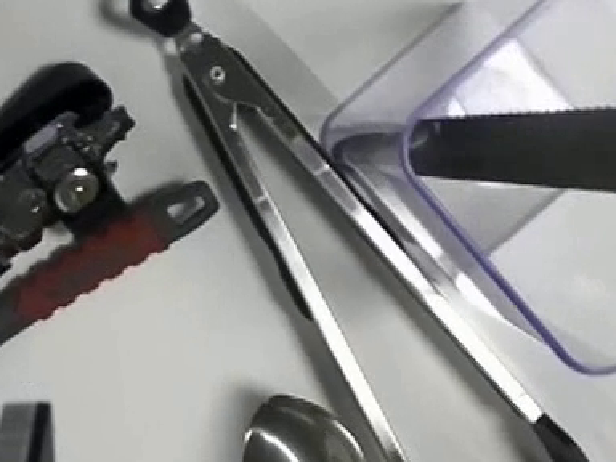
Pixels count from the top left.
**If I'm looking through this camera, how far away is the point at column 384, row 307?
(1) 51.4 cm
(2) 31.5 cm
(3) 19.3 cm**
(1)

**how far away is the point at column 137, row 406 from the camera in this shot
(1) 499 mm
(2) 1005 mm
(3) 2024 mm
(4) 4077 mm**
(1)

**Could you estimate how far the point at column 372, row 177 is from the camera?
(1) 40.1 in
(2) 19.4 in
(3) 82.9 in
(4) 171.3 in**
(2)

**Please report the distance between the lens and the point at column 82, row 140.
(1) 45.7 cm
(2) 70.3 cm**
(1)

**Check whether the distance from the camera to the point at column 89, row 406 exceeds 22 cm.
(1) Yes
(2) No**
(1)

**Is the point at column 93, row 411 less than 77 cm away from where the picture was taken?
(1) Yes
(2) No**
(1)

